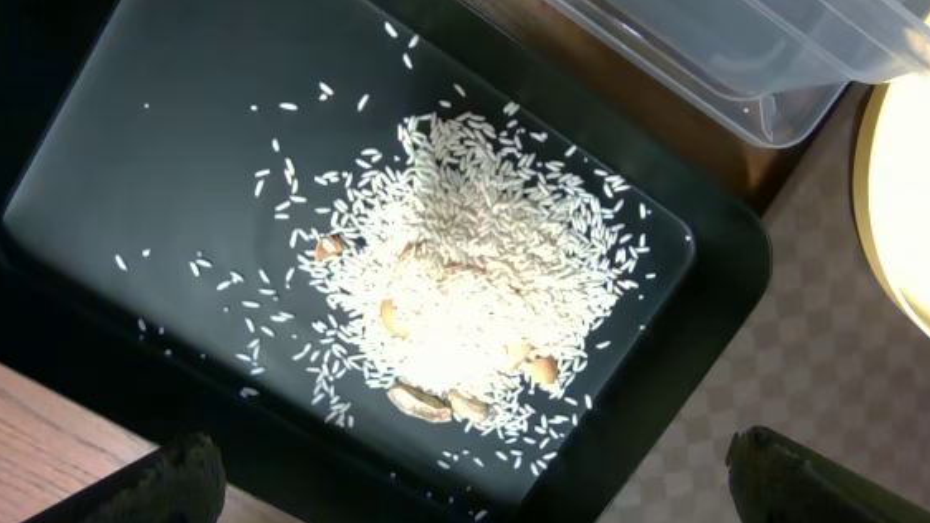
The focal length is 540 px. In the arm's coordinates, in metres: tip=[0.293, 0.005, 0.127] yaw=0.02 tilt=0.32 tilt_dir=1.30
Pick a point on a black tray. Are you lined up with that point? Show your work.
Black tray: pixel (187, 52)
Spot straight below the gripper: (440, 304)
Gap right in the picture ≈ -0.096 m
Gap up in the picture ≈ 0.098 m
Picture right, in the arm's axes = (cos(yaw), sin(yaw)) = (cos(0.02), sin(0.02)) = (1.000, 0.020)
Picture up, in the arm's axes = (-sin(yaw), cos(yaw)) = (-0.020, 1.000)
Move = gap right × picture right + gap up × picture up = -0.096 × (1.000, 0.020) + 0.098 × (-0.020, 1.000) = (-0.098, 0.096) m
Goal = tip + move = (0.293, 0.005) + (-0.098, 0.096) = (0.195, 0.101) m
Distance to move = √((-0.098)² + 0.096²) = 0.137 m
Lined up (within 0.02 m)? 0.137 ≥ 0.02, so no
